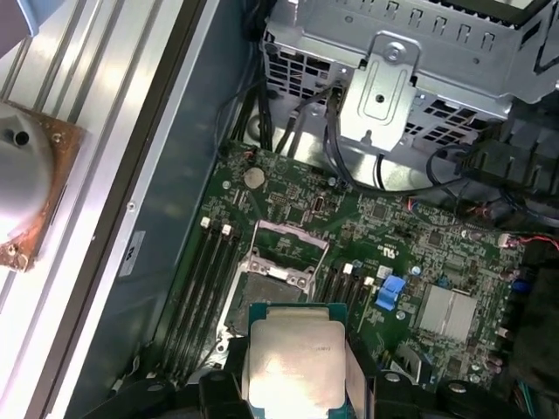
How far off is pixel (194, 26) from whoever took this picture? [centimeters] 19
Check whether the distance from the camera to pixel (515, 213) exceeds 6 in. Yes
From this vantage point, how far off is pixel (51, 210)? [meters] 0.35
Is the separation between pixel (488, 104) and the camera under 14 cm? No
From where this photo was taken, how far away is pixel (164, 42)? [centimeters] 37
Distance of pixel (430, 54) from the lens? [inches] 10
